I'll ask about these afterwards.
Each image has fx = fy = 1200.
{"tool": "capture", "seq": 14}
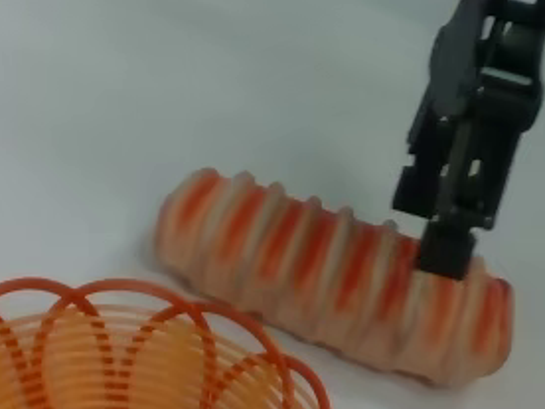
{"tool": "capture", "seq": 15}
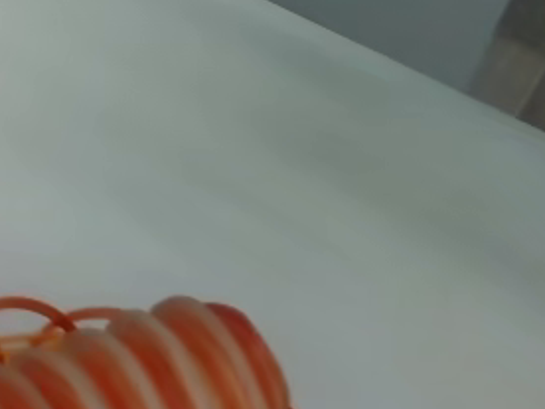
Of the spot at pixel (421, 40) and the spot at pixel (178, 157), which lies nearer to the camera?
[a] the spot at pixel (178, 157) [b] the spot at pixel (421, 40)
a
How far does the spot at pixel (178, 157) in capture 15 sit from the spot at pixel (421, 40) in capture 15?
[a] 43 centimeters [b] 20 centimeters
a
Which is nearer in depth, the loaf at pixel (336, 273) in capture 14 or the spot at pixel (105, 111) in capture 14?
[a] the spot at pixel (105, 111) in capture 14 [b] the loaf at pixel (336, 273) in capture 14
b
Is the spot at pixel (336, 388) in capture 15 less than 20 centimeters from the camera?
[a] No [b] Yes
a
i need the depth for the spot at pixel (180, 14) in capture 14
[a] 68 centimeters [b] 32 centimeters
a
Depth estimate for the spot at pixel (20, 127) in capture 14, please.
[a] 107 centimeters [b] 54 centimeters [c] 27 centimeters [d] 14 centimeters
b
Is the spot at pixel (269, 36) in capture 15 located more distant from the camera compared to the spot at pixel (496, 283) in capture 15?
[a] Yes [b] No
a
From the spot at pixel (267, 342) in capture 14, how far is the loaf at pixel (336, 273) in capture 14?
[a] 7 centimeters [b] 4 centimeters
a
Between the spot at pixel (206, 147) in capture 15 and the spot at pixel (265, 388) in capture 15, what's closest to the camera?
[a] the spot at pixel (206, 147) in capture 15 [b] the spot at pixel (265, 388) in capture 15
b
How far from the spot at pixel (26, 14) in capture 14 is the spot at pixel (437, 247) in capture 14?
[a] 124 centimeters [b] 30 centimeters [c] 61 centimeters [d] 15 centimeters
b
